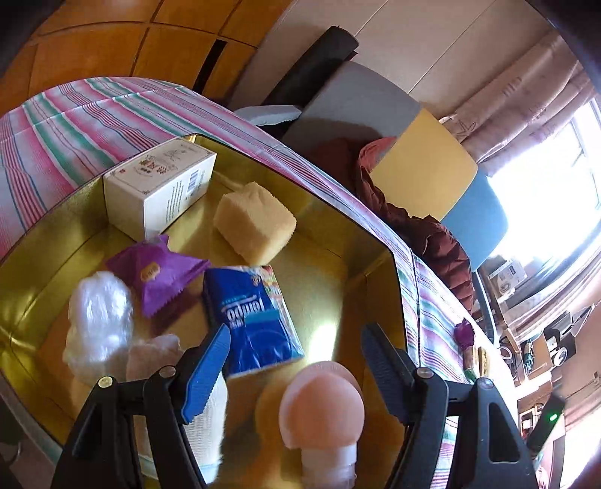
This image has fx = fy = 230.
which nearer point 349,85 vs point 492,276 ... Point 349,85
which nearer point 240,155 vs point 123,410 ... Point 123,410
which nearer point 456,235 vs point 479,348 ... Point 479,348
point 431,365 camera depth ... 26.5 cm
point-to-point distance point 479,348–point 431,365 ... 22.6 cm
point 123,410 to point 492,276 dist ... 161.3 cm
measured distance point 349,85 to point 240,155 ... 82.8 cm
